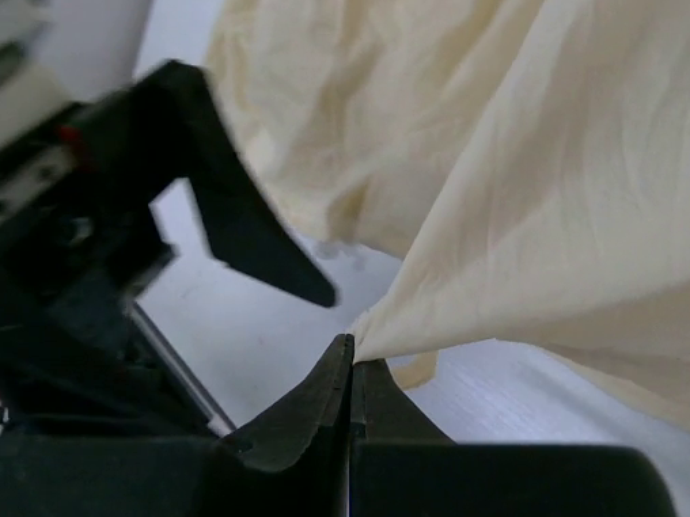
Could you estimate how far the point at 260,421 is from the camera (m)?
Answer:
Approximately 0.088 m.
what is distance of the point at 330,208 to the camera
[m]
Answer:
Approximately 0.397 m.
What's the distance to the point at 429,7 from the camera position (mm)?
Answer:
Approximately 312 mm.
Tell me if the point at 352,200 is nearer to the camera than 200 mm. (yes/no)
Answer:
No.
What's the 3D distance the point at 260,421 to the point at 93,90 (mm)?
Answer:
Approximately 707 mm.
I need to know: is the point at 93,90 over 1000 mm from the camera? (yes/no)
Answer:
No.
